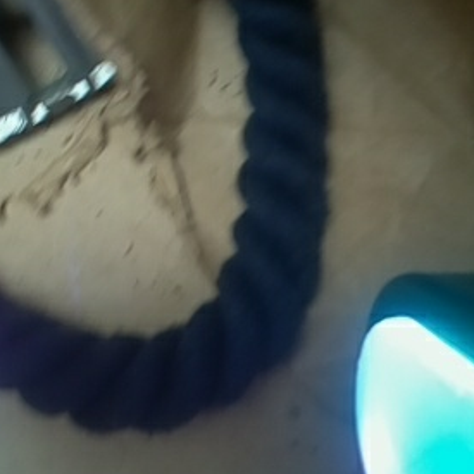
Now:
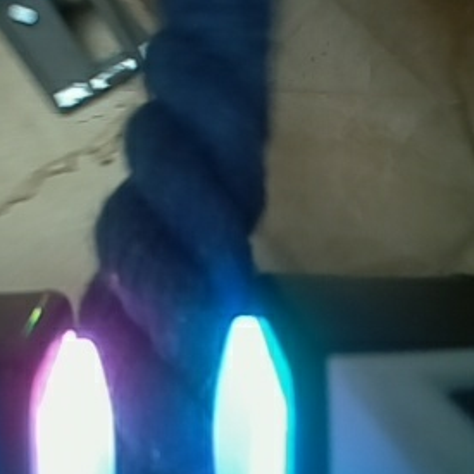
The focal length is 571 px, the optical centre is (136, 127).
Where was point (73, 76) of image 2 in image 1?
[8, 105]
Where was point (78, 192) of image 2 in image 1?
[12, 245]
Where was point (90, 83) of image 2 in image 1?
[30, 114]
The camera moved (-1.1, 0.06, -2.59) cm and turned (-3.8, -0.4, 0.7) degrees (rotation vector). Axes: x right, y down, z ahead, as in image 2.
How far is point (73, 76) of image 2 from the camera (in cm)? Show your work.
Same point in image 1: (8, 105)
Lens distortion: small
With the camera's turn undone = (8, 105) rotated by (3.8, 0.4, -0.7) degrees = (11, 69)
Disparity in x = 11 - 73 = -62 px
Pixels from centre = 11 - 136 = -125 px
Depth = (focal length × move right - pixels from centre × move ahead) / disparity = (571 × (-1.1) - (-125) × (-2.59)) / (-62) = (-628.1 - 323.75) / (-62) = -951.85 / (-62) = 15.4 cm
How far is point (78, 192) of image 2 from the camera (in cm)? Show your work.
Same point in image 1: (12, 245)
Lens distortion: small
With the camera's turn undone = (12, 245) rotated by (3.8, 0.4, -0.7) degrees = (19, 207)
Disparity in x = 19 - 78 = -59 px
Pixels from centre = 19 - 136 = -117 px
Depth = (focal length × move right - pixels from centre × move ahead) / disparity = (571 × (-1.1) - (-117) × (-2.59)) / (-59) = (-628.1 - 303.03) / (-59) = -931.13 / (-59) = 15.8 cm
